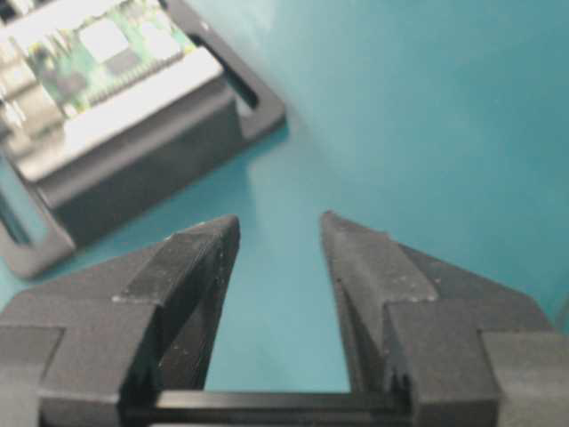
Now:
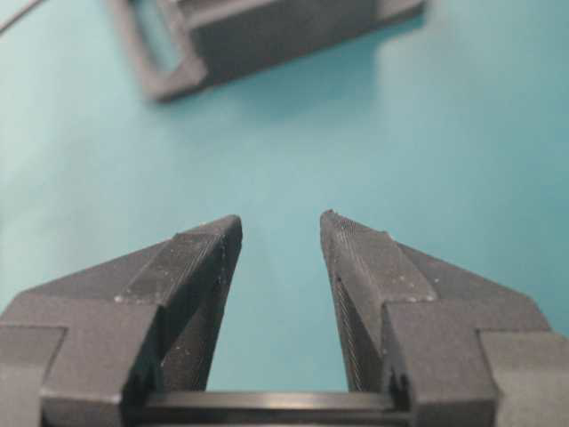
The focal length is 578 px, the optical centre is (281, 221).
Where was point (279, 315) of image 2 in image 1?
out of view
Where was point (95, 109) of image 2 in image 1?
out of view
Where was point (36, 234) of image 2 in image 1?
out of view
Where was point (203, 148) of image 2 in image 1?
hidden
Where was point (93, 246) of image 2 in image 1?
out of view
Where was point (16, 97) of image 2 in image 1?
out of view
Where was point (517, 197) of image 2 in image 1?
hidden
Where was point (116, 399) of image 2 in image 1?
on the gripper
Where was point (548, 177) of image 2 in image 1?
hidden
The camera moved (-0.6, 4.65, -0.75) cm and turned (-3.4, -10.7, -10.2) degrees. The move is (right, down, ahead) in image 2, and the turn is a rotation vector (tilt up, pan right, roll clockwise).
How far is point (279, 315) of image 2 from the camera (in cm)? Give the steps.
Same point in image 1: out of view, so can't triangulate
Depth by eye ~ 24.4 cm
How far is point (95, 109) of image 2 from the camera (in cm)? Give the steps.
Same point in image 1: out of view, so can't triangulate
Depth by eye ~ 28.8 cm
